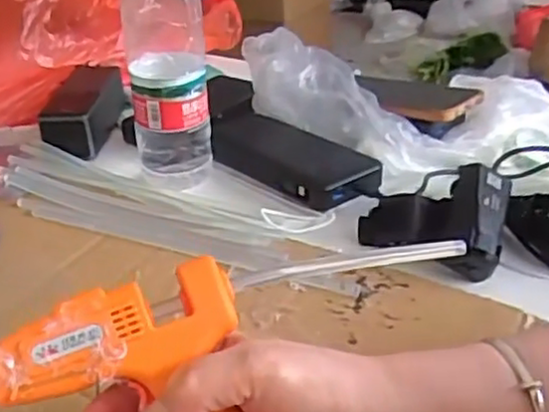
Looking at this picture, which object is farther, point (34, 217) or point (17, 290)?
point (34, 217)

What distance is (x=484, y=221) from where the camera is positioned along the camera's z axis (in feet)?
1.53

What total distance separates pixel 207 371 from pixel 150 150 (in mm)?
356

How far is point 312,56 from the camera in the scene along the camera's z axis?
0.61m

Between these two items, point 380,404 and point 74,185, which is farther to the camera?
point 74,185

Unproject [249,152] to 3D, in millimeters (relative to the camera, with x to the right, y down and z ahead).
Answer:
(-23, -47, 604)

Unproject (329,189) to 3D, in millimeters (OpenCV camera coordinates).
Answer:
(41, -14, 546)

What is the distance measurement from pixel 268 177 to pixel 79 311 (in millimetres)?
309

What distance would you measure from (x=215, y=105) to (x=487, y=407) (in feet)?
1.69

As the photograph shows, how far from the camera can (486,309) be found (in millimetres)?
456

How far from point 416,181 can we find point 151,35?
25.2 cm

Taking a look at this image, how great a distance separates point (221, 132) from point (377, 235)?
7.54 inches

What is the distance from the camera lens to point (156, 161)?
60.9cm

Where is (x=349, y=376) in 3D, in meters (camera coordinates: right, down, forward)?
(0.030, 0.071, 0.308)

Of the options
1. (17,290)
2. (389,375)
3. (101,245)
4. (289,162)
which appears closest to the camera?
(389,375)

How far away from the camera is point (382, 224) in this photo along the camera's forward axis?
0.52 m

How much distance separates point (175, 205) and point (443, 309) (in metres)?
0.21

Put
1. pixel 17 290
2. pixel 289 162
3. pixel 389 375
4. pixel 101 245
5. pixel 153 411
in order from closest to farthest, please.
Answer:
1. pixel 153 411
2. pixel 389 375
3. pixel 17 290
4. pixel 101 245
5. pixel 289 162

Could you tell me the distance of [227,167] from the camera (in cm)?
61.7

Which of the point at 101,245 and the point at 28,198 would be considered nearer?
the point at 101,245

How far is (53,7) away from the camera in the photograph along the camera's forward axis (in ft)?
2.36

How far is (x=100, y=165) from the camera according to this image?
0.62 m

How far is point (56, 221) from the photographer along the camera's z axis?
539 millimetres
